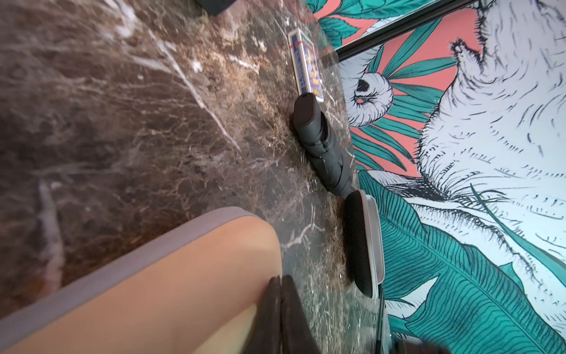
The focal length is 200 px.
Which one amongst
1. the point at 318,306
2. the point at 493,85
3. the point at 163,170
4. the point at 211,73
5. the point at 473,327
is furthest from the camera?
the point at 473,327

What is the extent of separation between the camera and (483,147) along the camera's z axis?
526 mm

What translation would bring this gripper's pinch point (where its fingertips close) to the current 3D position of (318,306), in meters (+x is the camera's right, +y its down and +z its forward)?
(0.048, 0.098, 0.139)

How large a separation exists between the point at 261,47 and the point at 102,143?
172 millimetres

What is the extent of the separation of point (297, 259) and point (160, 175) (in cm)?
15.6

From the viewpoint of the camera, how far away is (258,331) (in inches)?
2.50

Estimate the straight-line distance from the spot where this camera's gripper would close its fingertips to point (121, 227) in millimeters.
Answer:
73

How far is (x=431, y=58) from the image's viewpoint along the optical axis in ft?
1.88

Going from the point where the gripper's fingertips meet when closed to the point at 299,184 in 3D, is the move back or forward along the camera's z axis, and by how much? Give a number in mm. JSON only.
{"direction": "forward", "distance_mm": 141}

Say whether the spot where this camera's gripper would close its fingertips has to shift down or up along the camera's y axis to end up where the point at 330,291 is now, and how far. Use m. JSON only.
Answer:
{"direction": "down", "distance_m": 0.104}

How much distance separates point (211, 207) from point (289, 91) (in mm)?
179

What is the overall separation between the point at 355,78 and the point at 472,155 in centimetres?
39.2

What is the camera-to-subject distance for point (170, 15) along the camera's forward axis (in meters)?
0.12

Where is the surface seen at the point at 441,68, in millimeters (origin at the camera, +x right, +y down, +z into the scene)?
(464, -275, 561)

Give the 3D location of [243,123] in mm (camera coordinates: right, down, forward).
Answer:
(-28, -37, 162)

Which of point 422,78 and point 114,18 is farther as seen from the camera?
point 422,78

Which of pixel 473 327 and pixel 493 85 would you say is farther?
pixel 473 327

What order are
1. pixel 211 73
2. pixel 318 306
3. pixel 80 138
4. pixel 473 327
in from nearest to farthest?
pixel 80 138 → pixel 211 73 → pixel 318 306 → pixel 473 327

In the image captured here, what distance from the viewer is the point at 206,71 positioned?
0.14 m

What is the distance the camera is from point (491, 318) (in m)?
0.54

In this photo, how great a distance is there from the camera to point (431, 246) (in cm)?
59.4

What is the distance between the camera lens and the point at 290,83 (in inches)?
9.91

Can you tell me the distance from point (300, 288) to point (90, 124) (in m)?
0.20

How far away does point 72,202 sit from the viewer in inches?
2.83

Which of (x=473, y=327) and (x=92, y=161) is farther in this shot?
(x=473, y=327)

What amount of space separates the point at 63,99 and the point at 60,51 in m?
0.02

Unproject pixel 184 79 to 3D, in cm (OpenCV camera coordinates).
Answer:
(-5.6, -5.2, 12.0)
